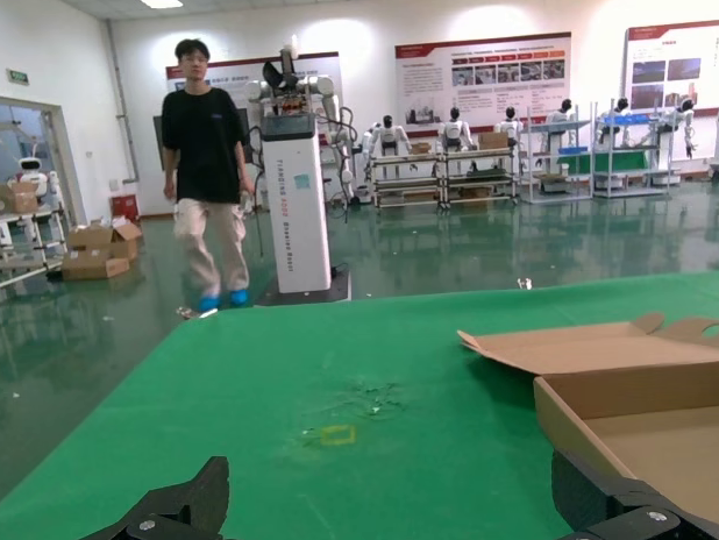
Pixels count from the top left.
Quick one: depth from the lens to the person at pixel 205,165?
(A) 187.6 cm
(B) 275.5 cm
(B)
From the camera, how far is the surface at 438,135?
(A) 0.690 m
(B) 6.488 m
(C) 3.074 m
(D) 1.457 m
(B)
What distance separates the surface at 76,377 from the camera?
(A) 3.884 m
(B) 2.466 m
(B)
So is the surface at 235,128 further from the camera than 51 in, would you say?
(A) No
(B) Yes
(B)
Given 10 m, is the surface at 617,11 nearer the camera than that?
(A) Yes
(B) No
(A)
